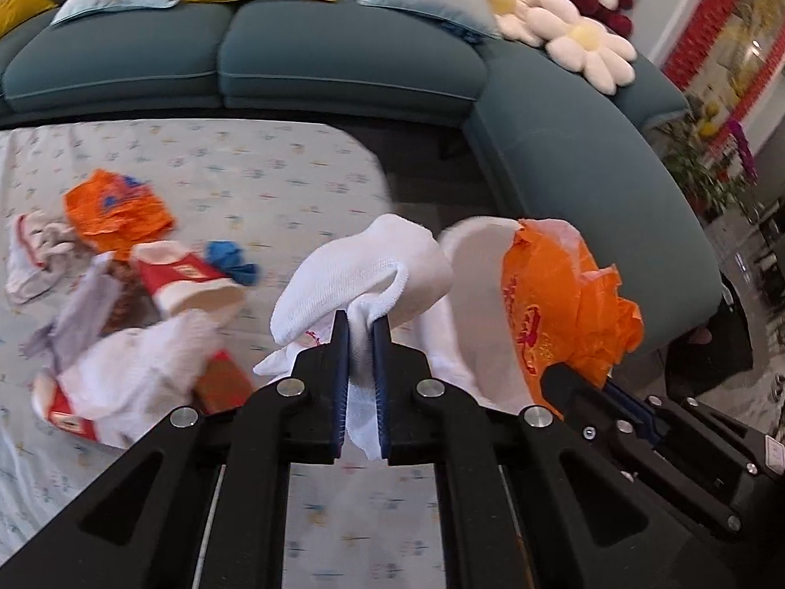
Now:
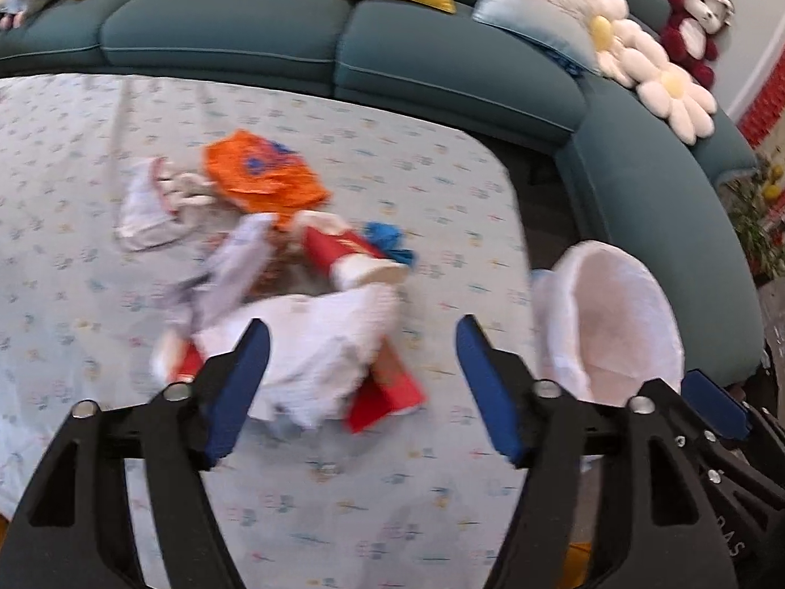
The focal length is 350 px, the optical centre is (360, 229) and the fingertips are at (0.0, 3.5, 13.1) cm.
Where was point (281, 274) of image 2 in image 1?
[130, 308]
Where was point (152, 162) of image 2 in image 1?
[16, 221]
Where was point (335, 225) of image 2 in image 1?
[174, 252]
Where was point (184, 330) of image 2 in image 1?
[52, 373]
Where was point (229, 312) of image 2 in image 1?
[82, 351]
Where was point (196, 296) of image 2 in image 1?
[52, 341]
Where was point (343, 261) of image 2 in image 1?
[161, 292]
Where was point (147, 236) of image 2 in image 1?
[27, 289]
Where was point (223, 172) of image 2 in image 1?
[80, 217]
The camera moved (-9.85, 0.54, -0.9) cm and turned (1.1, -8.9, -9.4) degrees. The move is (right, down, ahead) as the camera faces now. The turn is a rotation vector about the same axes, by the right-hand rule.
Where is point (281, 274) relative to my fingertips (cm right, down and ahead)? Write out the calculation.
In image 1: (130, 308)
Lens distortion: too large to triangulate
Estimated depth ~ 29.3 cm
Right of the camera ~ -6.8 cm
Down from the camera ~ 3.9 cm
Offset = (right, down, depth) - fingertips = (-6.8, 3.9, 29.3) - (0.0, 3.5, 13.1) = (-6.8, 0.4, 16.2) cm
Would closing now pinch that exact spot? no
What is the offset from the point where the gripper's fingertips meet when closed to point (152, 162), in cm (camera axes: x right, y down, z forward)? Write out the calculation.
In image 1: (16, 221)
Lens distortion: too large to triangulate
Estimated depth ~ 25.8 cm
Right of the camera ~ -17.9 cm
Down from the camera ~ -5.7 cm
Offset = (right, down, depth) - fingertips = (-17.9, -5.7, 25.8) - (0.0, 3.5, 13.1) = (-17.9, -9.2, 12.7) cm
Would closing now pinch that exact spot? no
